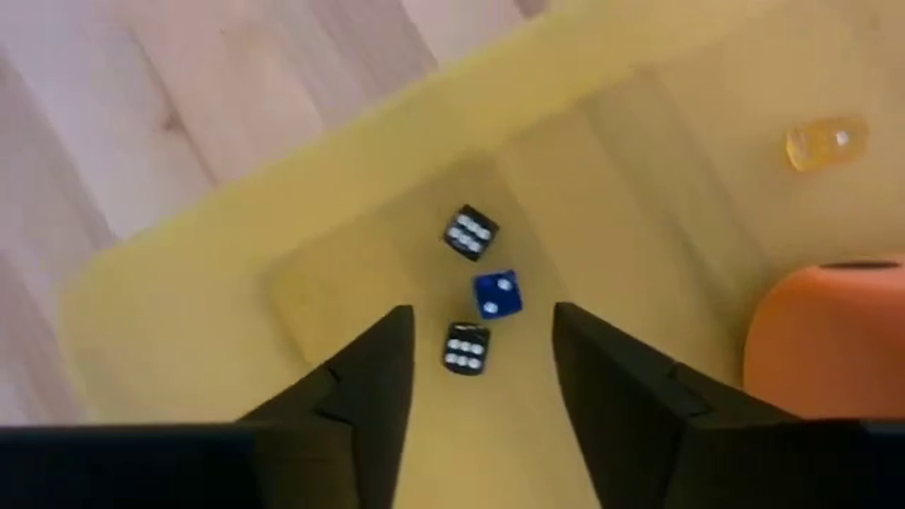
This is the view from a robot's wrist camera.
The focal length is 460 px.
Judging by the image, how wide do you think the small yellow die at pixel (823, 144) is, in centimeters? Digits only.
1.4
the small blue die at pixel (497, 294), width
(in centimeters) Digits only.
1.4
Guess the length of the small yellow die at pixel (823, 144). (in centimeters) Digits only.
2.5
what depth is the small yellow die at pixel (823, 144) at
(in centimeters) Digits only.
13.4
